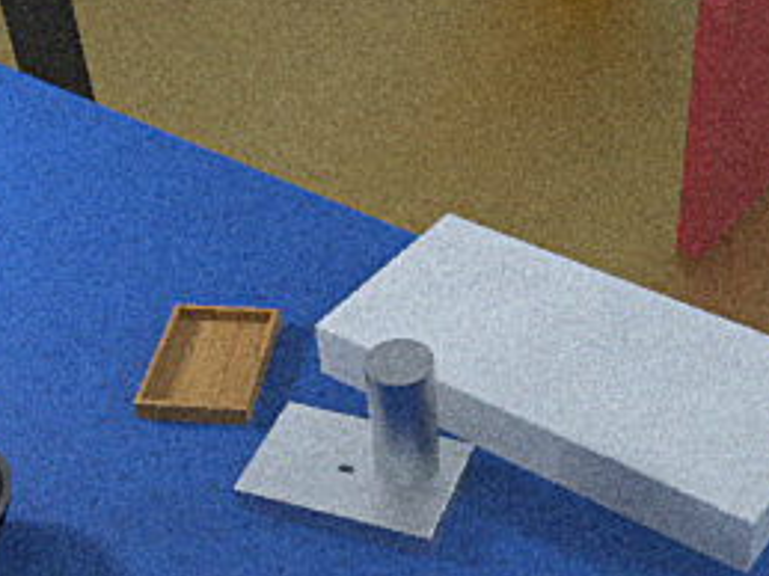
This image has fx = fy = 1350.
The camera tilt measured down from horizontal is 38°.
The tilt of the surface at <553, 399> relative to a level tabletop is 0°.
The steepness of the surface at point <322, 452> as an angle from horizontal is 1°.
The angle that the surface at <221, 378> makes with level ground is 0°.
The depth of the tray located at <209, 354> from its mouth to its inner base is 0.3 inches.
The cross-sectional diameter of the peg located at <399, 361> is 1.2 inches.
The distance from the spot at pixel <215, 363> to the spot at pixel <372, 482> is 5.2 inches.
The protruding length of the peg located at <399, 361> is 2.5 inches.
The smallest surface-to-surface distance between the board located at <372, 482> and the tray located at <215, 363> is 0.7 inches.
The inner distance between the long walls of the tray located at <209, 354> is 2.1 inches.
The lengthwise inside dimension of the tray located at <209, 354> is 2.9 inches.
